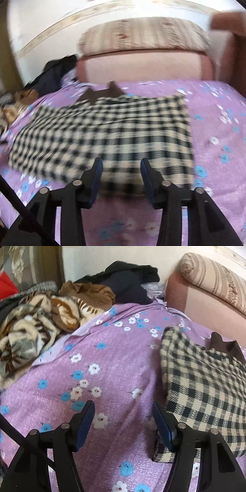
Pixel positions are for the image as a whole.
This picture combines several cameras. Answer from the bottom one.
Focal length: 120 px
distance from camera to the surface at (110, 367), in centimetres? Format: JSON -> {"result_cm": 22.9}
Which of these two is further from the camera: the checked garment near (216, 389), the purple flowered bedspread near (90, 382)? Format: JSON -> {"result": "purple flowered bedspread"}
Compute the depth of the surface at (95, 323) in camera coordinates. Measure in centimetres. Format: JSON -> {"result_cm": 30.4}
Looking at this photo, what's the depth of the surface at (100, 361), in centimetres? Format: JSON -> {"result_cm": 23.9}
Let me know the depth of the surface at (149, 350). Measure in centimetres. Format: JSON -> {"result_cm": 26.6}
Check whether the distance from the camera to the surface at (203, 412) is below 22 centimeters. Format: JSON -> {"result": true}
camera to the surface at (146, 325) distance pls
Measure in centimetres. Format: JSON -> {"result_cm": 34.9}
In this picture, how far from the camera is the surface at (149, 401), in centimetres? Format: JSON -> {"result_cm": 18.5}
